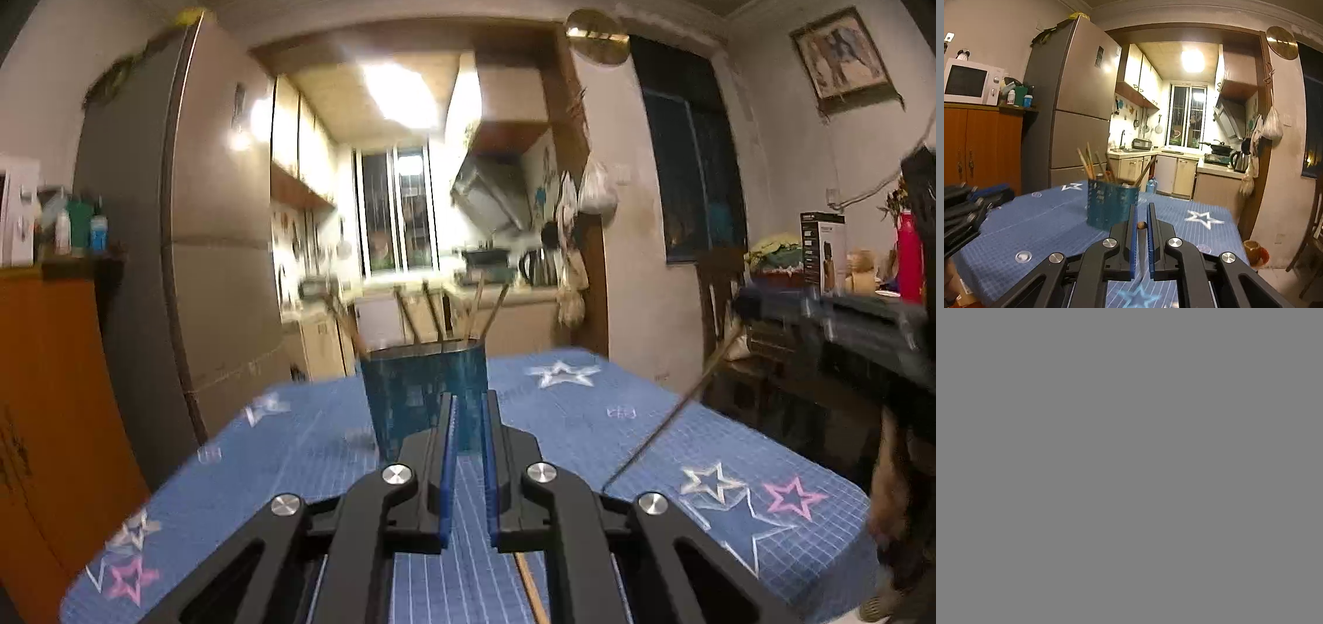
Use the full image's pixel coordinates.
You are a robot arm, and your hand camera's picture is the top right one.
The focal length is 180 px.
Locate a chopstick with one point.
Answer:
(1141,225)

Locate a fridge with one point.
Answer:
(1076,116)

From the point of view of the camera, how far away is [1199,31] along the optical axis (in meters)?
1.25

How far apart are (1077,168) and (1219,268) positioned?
1167 millimetres

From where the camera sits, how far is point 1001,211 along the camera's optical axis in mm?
417

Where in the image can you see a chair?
(1310,228)

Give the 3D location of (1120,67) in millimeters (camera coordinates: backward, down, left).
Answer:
(-2017, -1096, 167)

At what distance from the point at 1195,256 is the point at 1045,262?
2.66 inches

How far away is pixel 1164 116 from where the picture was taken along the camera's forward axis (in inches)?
140.01

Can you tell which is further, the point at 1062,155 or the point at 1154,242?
the point at 1062,155

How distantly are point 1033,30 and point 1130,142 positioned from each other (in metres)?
2.56

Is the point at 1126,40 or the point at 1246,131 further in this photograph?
the point at 1246,131

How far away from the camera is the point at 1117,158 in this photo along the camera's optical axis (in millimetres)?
1850

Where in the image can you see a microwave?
(968,81)

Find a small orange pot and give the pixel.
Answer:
[1254,249]

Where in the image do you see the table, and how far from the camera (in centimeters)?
(1033, 233), 35.7 centimeters

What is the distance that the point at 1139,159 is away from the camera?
2.39m

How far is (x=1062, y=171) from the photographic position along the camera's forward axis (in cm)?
103.5

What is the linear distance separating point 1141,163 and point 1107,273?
7.797 feet

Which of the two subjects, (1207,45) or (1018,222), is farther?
(1207,45)

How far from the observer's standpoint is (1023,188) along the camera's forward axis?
113.1cm

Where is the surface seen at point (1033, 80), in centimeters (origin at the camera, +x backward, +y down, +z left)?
(-110.4, -57.3, 77.9)

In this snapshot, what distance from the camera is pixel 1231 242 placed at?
1.283 ft
